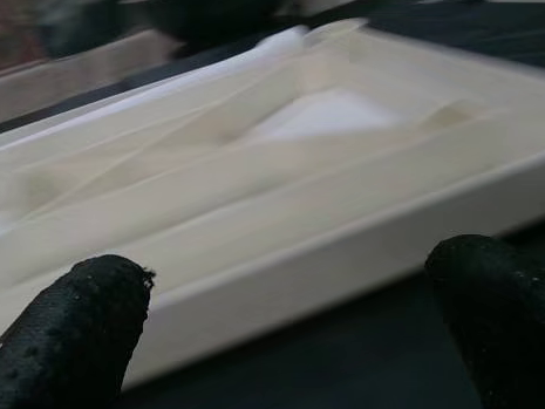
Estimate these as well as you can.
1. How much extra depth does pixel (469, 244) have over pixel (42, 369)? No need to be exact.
Around 3 cm, I think.
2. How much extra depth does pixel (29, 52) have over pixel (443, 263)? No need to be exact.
Around 94 cm, I think.
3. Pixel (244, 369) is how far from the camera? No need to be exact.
Somewhere near 18 cm.
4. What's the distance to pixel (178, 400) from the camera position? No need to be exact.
17 cm, roughly.
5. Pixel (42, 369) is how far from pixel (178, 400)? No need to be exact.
It's about 12 cm.
